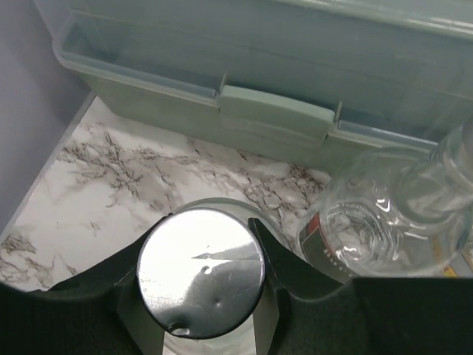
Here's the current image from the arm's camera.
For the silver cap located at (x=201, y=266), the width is 33 millimetres.
